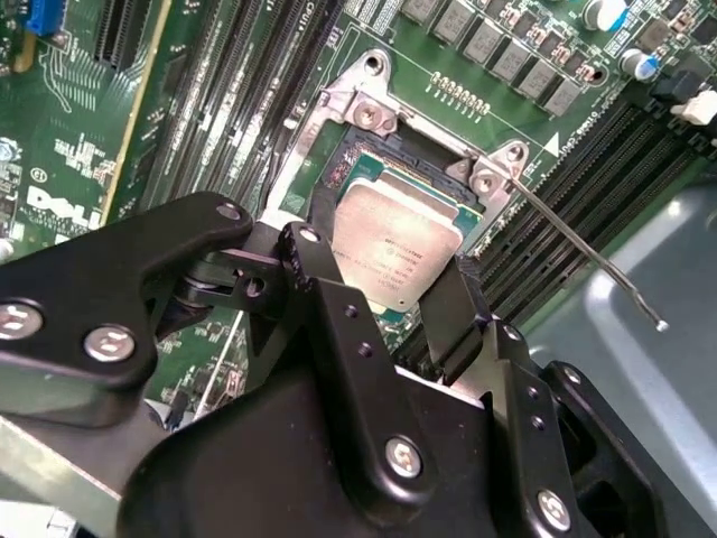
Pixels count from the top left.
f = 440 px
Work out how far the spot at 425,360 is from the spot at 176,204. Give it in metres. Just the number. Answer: 0.141
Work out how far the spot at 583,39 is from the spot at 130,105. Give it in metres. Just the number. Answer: 0.140
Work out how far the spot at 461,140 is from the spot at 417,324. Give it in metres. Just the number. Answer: 0.083
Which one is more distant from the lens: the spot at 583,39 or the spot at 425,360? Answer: spot at 425,360
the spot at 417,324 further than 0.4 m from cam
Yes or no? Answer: No.
